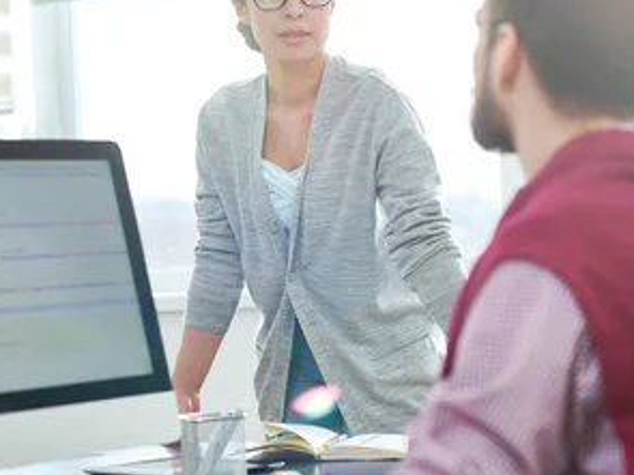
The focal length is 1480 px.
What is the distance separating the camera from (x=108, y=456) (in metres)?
2.10

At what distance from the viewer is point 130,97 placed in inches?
154

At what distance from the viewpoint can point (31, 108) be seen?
3934 millimetres

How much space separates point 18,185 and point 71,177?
79mm

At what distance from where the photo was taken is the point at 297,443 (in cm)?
197

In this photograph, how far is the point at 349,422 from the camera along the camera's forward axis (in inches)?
98.8

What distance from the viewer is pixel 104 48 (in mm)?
3959

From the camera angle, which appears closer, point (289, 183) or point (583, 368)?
point (583, 368)

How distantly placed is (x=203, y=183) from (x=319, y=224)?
0.29m

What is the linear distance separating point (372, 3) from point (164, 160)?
27.2 inches

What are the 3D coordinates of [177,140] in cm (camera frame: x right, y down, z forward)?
(-36, -25, 385)

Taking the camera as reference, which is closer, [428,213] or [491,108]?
[491,108]

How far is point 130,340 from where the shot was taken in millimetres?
1684

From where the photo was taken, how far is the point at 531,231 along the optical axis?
110cm

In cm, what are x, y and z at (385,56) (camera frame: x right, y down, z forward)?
(17, -44, 363)

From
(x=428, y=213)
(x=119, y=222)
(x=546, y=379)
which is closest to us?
(x=546, y=379)

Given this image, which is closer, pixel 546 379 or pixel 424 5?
pixel 546 379

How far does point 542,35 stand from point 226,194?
1470mm

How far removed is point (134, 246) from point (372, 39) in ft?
6.63

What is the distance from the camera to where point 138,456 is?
6.78 feet

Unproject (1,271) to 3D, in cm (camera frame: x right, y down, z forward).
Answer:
(-34, 4, 157)

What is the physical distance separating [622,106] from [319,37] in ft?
4.63

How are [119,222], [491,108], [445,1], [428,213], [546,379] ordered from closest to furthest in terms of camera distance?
[546,379], [491,108], [119,222], [428,213], [445,1]
